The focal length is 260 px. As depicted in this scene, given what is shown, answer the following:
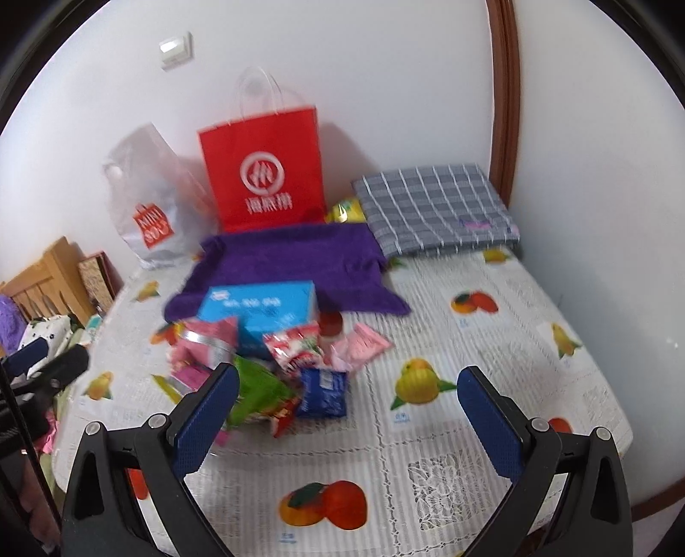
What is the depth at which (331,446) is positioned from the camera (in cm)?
23.5

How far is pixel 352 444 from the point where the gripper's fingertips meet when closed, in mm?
159

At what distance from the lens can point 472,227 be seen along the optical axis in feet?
1.624

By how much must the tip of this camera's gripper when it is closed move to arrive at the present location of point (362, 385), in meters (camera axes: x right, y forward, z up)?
(0.016, 0.162, -0.072)

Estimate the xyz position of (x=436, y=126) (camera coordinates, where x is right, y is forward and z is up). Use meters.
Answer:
(0.214, 0.521, 0.398)

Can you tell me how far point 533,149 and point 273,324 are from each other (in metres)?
0.672

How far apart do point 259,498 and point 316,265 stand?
1.229ft

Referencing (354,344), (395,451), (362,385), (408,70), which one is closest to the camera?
(395,451)

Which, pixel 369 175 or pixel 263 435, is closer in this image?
pixel 263 435

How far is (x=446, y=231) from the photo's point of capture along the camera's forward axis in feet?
1.580

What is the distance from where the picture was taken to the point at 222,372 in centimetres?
9.5

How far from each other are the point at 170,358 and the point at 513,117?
825mm

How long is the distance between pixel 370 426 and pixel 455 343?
0.521 ft

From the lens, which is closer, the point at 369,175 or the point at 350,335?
the point at 350,335

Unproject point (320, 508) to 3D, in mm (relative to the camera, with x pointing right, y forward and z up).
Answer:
(-25, 184, -203)

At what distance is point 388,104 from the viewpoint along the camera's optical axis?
1.590 ft

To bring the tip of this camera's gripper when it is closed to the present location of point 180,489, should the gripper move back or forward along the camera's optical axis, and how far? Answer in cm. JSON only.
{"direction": "back", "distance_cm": 9.1}

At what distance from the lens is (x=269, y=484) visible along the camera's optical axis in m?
0.202

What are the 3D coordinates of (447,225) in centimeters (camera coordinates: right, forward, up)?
(20.0, 49.5, 13.3)

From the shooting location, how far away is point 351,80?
1.449ft

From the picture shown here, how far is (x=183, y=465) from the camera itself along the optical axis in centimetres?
5.5

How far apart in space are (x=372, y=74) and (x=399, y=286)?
469 mm

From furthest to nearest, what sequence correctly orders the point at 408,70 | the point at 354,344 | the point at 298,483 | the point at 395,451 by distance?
the point at 408,70 > the point at 354,344 > the point at 395,451 > the point at 298,483

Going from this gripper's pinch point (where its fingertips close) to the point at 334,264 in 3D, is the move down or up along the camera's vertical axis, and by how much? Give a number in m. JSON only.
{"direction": "up", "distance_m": 0.084}

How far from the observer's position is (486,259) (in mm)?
468

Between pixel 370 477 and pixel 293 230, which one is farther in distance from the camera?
pixel 293 230

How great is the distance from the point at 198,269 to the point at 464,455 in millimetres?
501
